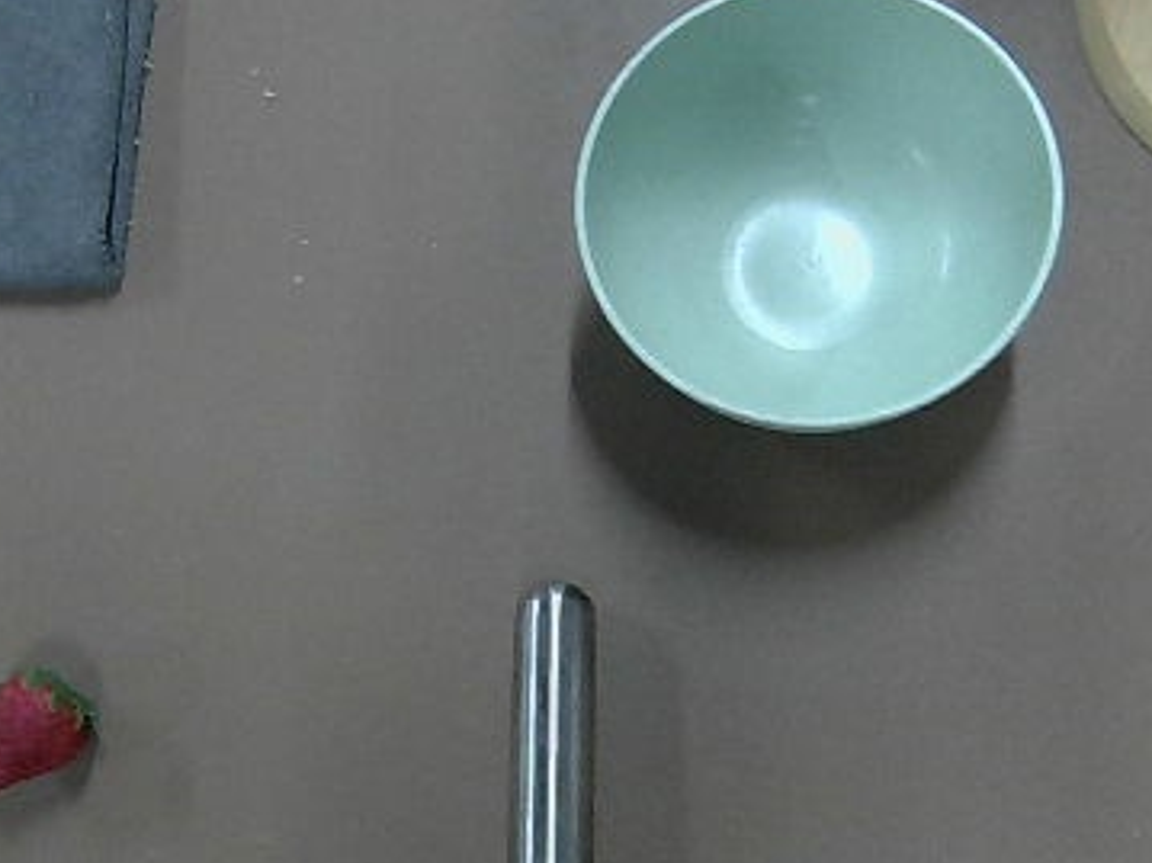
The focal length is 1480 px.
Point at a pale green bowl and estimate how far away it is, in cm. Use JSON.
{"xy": [816, 206], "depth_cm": 46.4}
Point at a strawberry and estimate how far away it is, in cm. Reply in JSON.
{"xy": [33, 720], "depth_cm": 43.8}
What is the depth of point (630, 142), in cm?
43.6
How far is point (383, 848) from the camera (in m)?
0.45
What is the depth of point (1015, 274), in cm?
41.3
